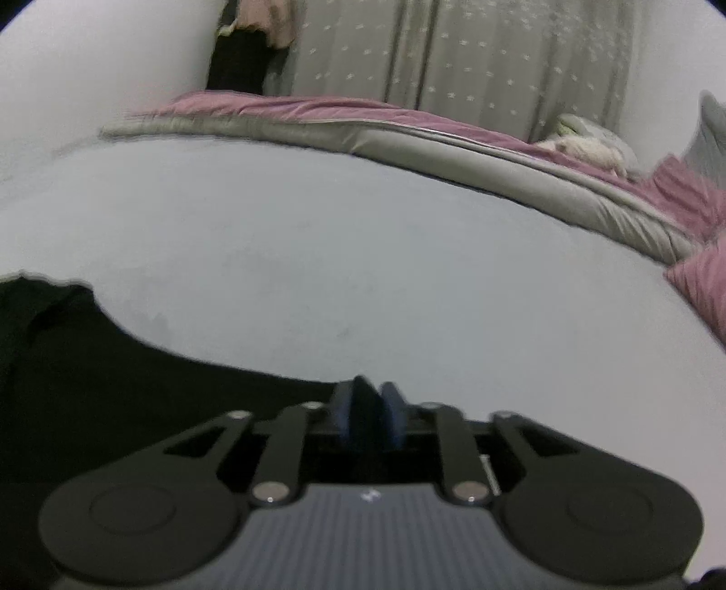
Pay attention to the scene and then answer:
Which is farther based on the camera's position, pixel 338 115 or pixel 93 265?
pixel 338 115

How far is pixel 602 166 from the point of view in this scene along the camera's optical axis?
1.866ft

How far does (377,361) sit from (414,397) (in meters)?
0.030

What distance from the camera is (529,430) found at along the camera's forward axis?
8.3 centimetres

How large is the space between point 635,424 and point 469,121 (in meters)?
1.981

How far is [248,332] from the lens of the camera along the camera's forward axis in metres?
0.181

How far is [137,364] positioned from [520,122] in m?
2.098

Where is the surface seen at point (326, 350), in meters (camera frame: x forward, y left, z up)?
(0.180, 0.023, -0.022)

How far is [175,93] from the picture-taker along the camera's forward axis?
4.984 ft

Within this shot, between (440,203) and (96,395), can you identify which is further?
(440,203)

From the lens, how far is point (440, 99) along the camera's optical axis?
5.489ft

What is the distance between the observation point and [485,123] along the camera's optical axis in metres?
1.672

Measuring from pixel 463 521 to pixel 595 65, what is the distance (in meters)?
2.399

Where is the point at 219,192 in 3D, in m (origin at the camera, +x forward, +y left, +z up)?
(0.363, 0.183, 0.142)

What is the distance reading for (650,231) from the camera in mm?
481

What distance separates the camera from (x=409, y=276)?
259mm

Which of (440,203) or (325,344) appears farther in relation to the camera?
(440,203)

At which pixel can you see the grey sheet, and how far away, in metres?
(363, 253), 0.278 metres
